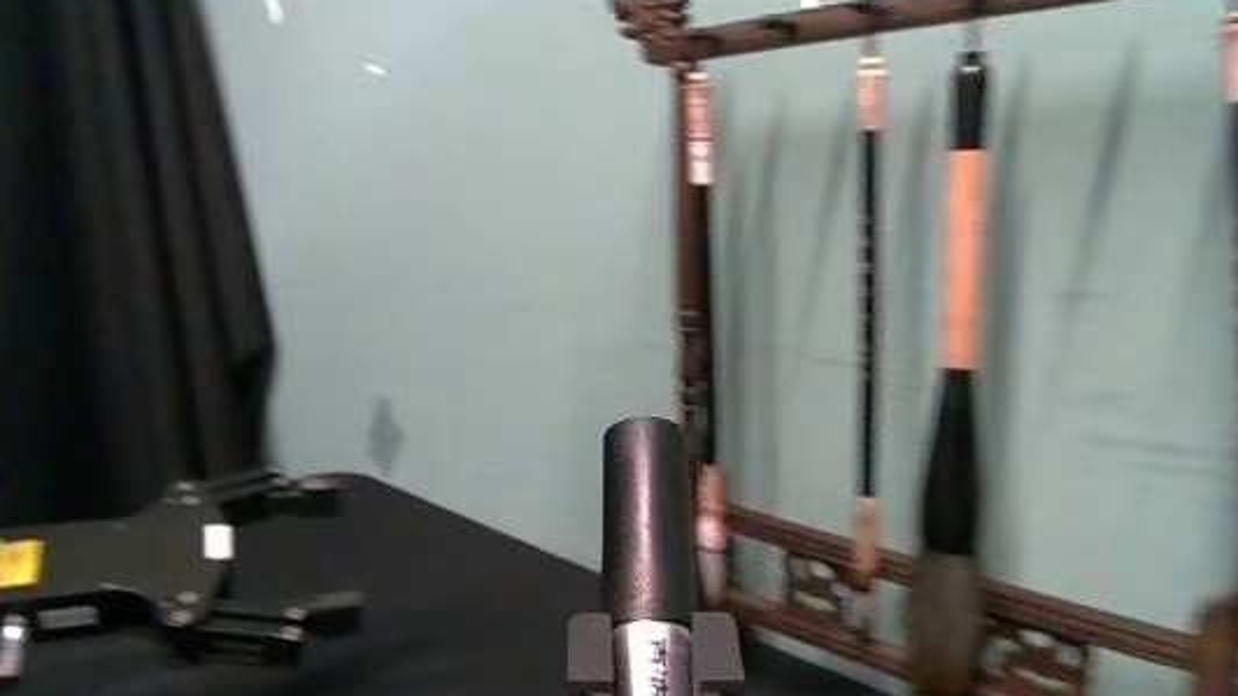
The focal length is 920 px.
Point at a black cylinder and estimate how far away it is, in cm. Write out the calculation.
Pixel: (648, 494)
Edge pixels: (603, 521), (689, 521)
Size in pixels = 689 - 603 = 86 px
Real size: about 1.6 cm
Distance = focal length * real size / size in pixels = 920 * 1.6 / 86 = 17.1 cm
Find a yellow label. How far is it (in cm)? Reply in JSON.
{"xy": [5, 564], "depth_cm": 35.6}
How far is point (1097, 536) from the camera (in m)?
0.39
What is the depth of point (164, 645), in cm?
35.9
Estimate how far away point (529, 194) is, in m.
0.64
